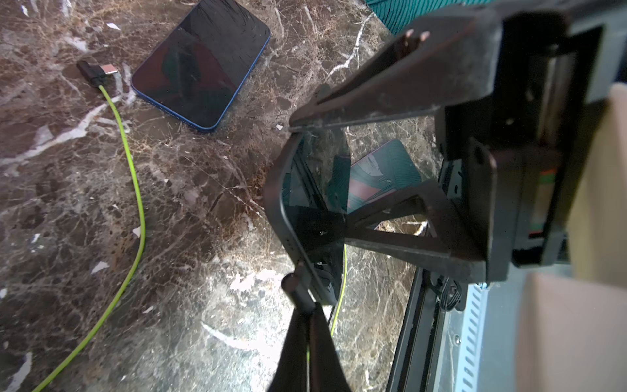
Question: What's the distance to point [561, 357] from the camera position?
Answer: 36.2 cm.

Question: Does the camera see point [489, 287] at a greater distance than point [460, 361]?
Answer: Yes.

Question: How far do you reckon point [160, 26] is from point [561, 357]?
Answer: 70.2 cm.

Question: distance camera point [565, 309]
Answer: 41.1 cm.

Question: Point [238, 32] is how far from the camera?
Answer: 23.1 cm.

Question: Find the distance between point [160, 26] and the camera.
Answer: 20.3 cm.

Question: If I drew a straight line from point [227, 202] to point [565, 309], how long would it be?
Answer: 62.6 cm.

